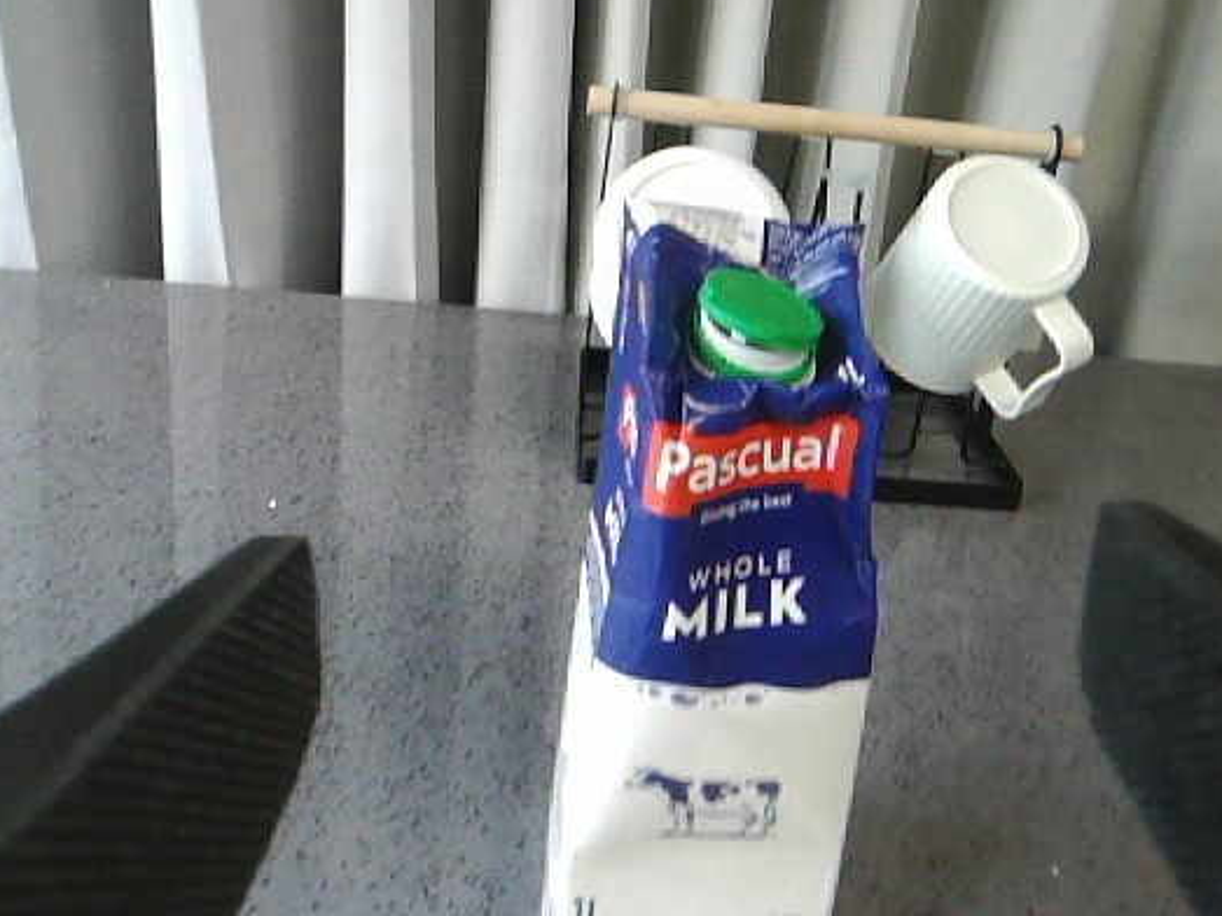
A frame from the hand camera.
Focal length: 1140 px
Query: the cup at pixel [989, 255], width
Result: 3.9 inches
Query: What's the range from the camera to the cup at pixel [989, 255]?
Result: 19.9 inches
